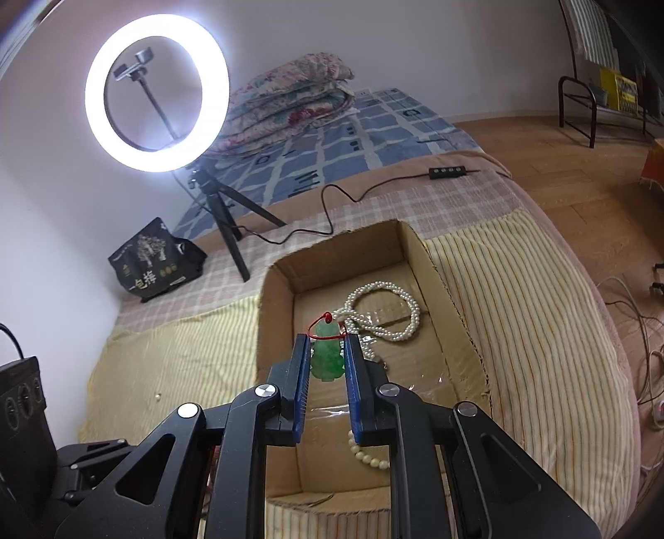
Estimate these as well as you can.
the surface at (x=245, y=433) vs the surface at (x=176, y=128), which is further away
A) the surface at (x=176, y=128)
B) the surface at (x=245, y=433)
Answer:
A) the surface at (x=176, y=128)
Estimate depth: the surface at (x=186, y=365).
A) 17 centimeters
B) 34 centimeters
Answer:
B) 34 centimeters
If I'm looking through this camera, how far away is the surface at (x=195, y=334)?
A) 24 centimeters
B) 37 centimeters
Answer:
B) 37 centimeters
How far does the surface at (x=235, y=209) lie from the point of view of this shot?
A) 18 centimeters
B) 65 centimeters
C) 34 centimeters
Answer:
B) 65 centimeters
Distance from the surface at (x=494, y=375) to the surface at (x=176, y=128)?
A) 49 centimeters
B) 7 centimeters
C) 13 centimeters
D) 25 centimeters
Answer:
A) 49 centimeters
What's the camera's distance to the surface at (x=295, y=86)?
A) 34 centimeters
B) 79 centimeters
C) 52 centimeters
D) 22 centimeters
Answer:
B) 79 centimeters
